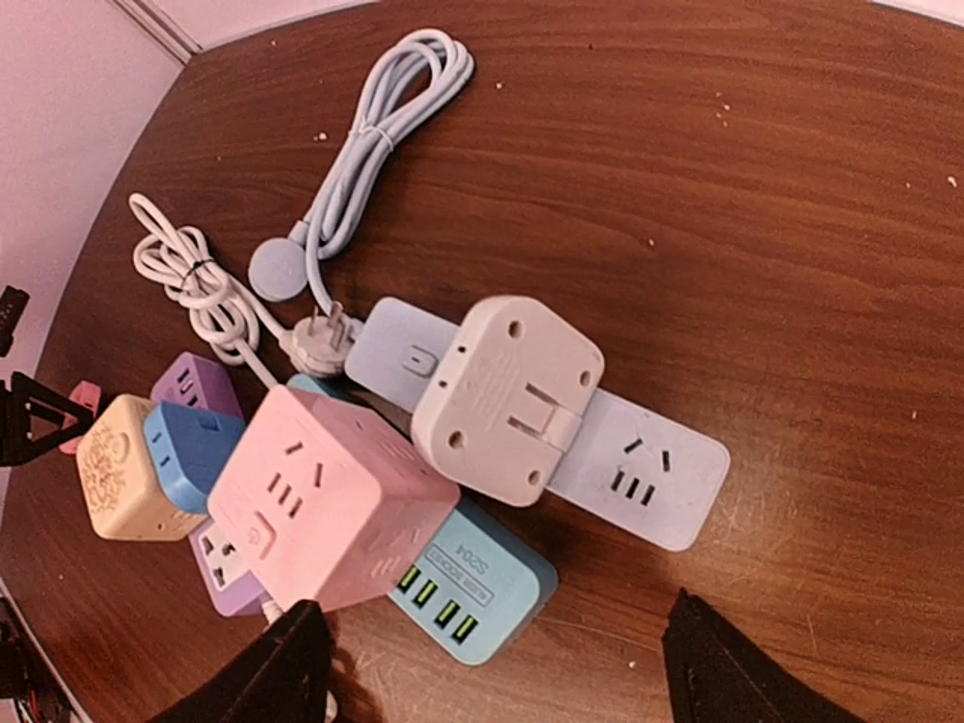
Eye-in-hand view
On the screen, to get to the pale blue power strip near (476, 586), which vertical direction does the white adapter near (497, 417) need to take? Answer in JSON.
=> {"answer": "down"}
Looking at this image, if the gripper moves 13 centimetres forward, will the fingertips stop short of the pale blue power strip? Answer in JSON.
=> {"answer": false}
